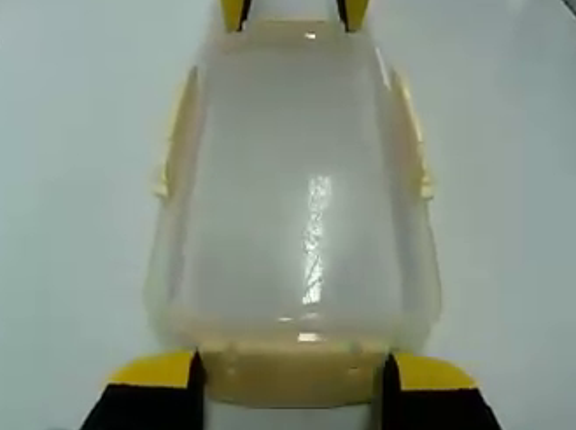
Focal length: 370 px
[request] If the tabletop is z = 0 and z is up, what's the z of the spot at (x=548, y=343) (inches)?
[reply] 0.0 in.
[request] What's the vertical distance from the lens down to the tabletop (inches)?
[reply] 5.4 in.
